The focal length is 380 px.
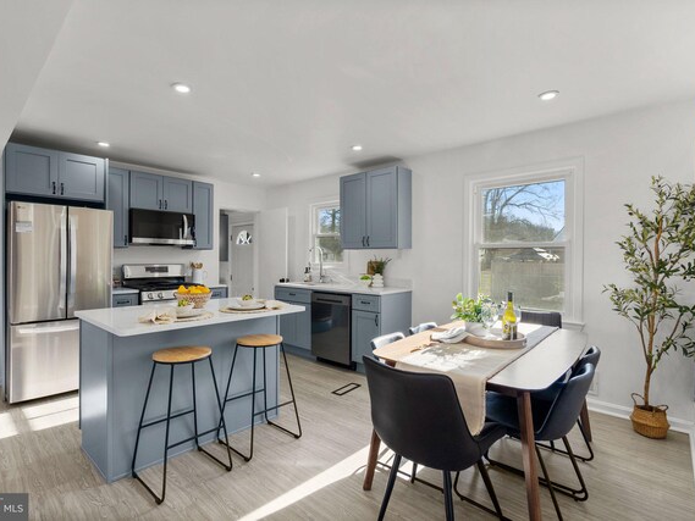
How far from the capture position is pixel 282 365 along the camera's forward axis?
4.65 meters

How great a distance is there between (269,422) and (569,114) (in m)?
3.58

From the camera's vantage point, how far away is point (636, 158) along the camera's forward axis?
318 centimetres

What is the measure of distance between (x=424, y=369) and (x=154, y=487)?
171cm

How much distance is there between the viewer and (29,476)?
7.27ft

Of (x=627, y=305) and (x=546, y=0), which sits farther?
(x=627, y=305)

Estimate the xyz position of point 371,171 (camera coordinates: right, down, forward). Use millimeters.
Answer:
(289, -1082, 4611)

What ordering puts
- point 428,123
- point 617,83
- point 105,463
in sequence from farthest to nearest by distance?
1. point 428,123
2. point 617,83
3. point 105,463

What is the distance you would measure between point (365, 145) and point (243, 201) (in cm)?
276

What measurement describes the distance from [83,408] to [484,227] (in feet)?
12.8

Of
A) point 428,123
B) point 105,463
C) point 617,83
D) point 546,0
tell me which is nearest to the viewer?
point 546,0

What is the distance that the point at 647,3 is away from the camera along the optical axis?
1877 mm

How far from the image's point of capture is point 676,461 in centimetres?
256

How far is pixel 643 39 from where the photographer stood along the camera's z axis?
2181 millimetres

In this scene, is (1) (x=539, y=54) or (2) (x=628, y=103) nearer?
(1) (x=539, y=54)

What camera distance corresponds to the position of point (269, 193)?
647 cm

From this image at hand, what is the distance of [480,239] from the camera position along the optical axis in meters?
4.16

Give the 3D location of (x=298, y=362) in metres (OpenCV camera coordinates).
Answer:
(-0.63, 1.31, 4.82)

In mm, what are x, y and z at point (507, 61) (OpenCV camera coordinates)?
(997, -1246, 2408)

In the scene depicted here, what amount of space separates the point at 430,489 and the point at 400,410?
934 millimetres

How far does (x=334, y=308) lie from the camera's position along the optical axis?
15.2 feet

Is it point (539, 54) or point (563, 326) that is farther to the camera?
point (563, 326)

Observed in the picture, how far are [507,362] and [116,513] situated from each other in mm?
2172
